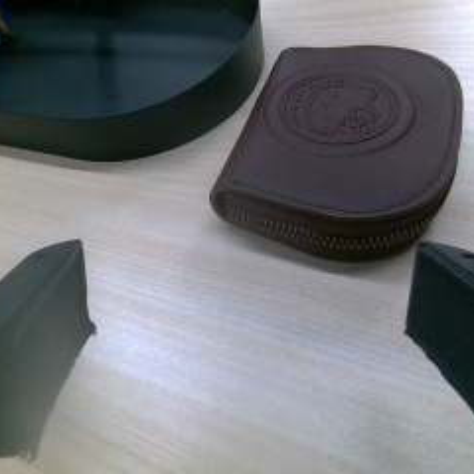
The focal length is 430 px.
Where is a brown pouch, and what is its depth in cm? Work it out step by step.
Pixel: (336, 180)
Edges: (256, 109), (450, 188)
Apparent size = sqrt((450 - 256)**2 + (188 - 109)**2) = 209 px
Real size ~ 8.4 cm
Distance from the camera = focal length * real size / apparent size = 430 * 8.4 / 209 = 17.3 cm
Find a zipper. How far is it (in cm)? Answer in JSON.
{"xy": [259, 224], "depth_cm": 17.0}
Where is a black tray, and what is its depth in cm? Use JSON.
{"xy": [115, 78], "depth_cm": 27.0}
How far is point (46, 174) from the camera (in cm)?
23.2
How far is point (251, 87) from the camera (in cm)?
23.4
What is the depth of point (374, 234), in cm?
15.1
